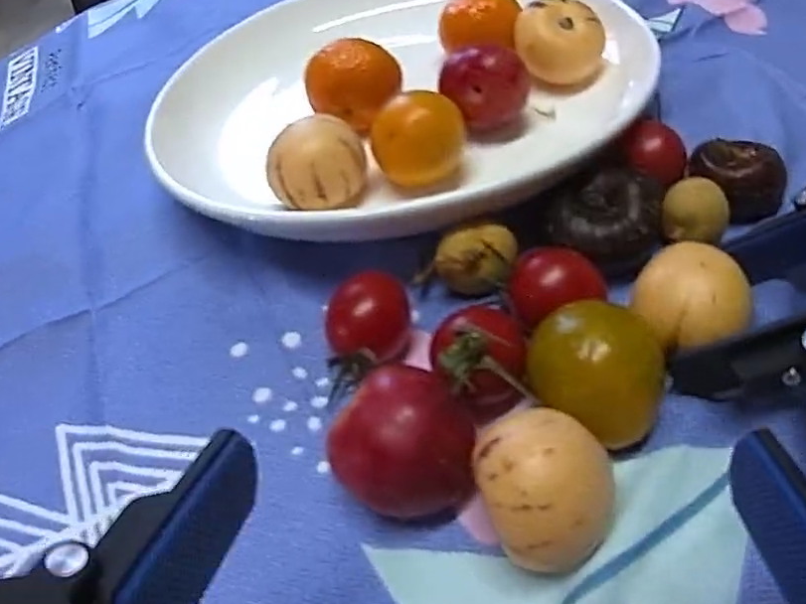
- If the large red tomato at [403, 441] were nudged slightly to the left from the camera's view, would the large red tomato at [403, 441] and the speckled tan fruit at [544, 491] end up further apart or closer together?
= further apart
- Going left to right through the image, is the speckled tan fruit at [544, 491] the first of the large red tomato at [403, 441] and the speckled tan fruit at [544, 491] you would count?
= no
